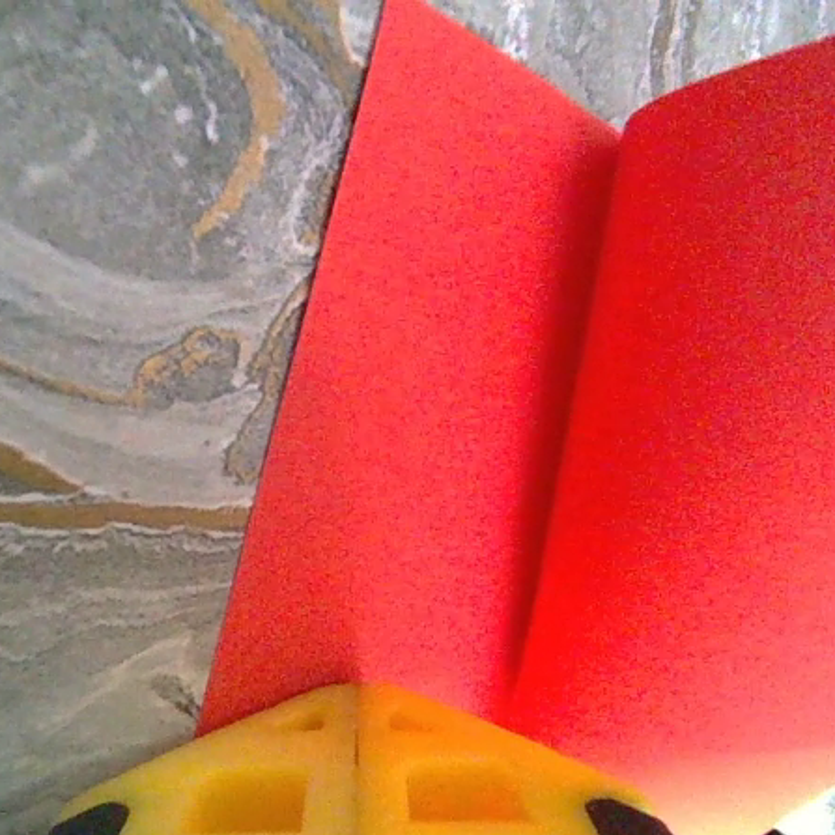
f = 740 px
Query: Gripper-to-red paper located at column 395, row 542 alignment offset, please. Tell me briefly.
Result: It needs 5 millimetres right and 26 millimetres up.
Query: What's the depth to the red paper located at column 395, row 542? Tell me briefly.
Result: 84 millimetres.
